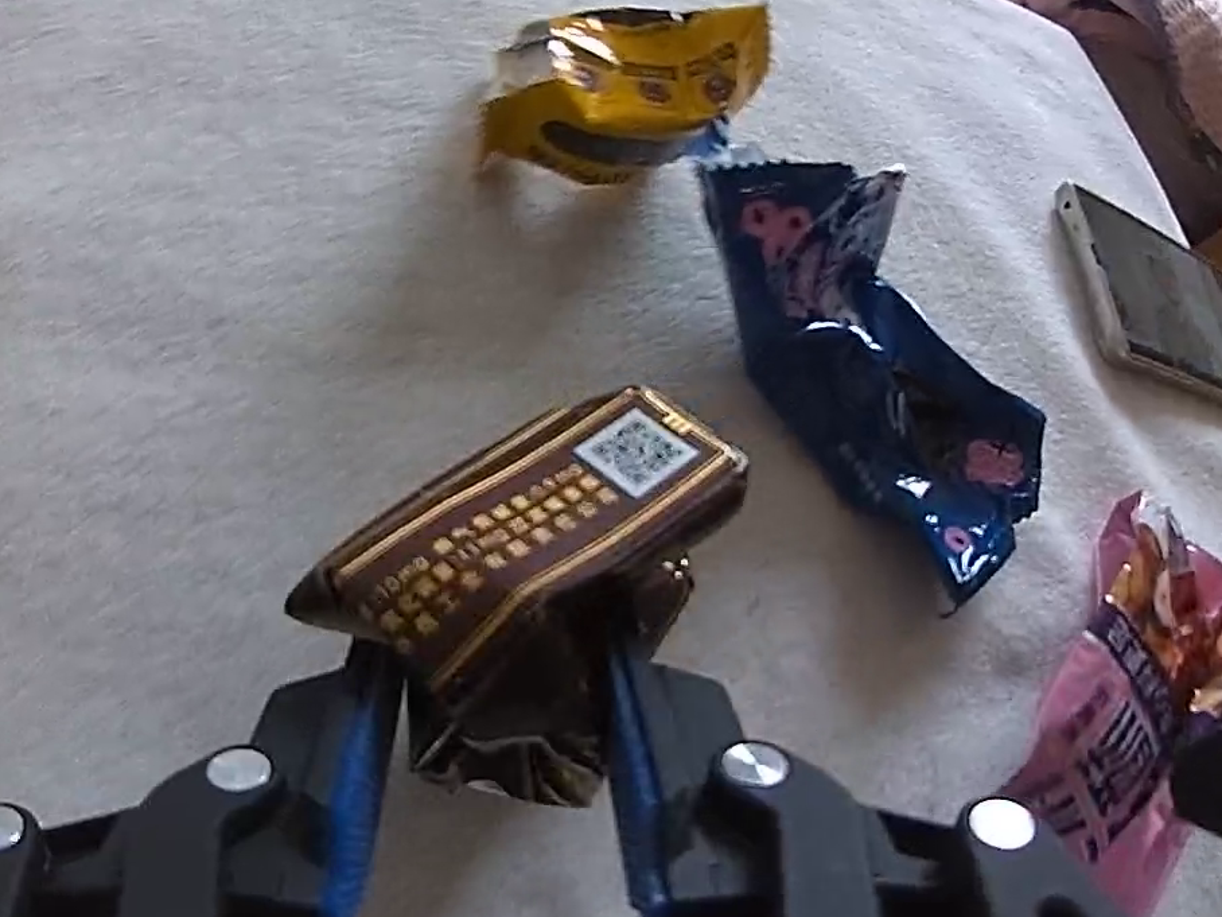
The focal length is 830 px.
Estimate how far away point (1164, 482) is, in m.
0.21
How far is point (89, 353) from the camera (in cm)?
14.6
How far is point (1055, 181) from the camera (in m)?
0.26
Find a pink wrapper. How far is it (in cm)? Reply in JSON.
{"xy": [1175, 637], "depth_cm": 13.2}
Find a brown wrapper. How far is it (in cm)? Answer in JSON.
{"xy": [502, 582], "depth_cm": 9.2}
